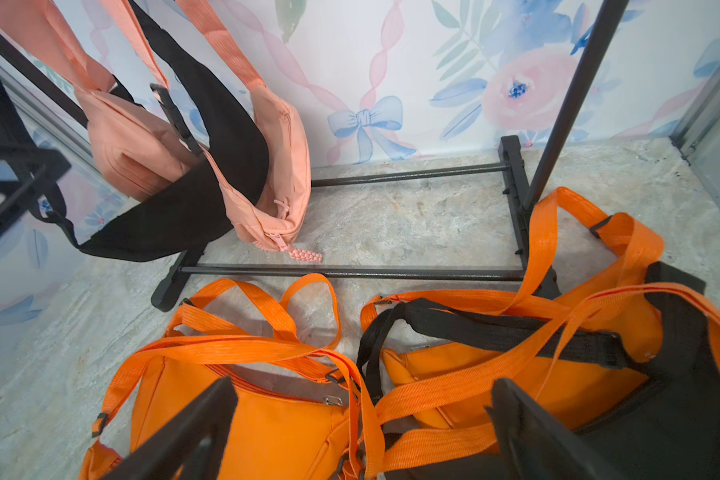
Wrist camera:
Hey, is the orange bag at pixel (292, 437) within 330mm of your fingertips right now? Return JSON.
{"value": true}
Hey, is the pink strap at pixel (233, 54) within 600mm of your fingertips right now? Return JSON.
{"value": true}
